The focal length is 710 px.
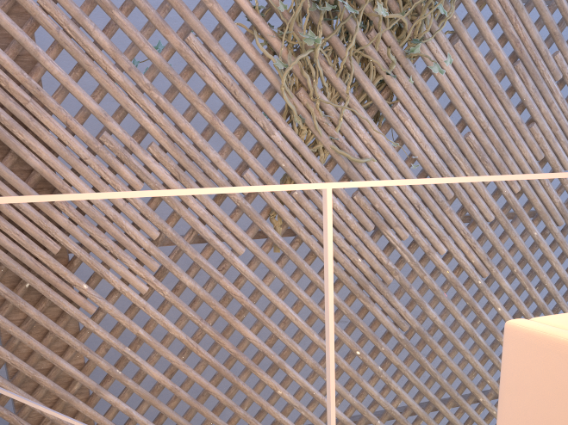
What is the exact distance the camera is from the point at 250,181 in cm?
254

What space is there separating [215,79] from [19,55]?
0.57m

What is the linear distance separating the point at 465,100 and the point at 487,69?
13 cm

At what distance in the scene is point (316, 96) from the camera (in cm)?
260

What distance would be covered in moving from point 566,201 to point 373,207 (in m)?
0.97

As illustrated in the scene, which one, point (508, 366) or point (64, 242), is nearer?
point (508, 366)

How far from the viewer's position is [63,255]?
93.4 inches

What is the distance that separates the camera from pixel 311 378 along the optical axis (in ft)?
8.94

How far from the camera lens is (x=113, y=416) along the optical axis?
2406 millimetres

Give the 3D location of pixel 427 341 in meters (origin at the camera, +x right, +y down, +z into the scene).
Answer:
(0.58, 0.50, 2.87)

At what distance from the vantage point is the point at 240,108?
8.26 ft

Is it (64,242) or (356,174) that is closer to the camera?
(64,242)

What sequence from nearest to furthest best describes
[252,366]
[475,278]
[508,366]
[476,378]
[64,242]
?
[508,366], [64,242], [252,366], [475,278], [476,378]

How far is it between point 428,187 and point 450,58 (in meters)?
0.47

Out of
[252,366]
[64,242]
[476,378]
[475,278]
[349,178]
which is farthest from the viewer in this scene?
[476,378]

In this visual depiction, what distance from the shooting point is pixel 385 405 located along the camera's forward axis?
9.19 feet

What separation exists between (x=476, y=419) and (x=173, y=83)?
1.80m

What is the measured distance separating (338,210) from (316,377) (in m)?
0.62

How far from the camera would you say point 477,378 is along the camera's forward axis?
455cm

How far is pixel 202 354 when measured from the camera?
247 cm

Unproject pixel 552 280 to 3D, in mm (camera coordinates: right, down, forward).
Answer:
(1733, 419, 4680)

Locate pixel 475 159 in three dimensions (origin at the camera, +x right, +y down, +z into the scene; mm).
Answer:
(725, -182, 2910)

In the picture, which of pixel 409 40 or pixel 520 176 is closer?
pixel 520 176
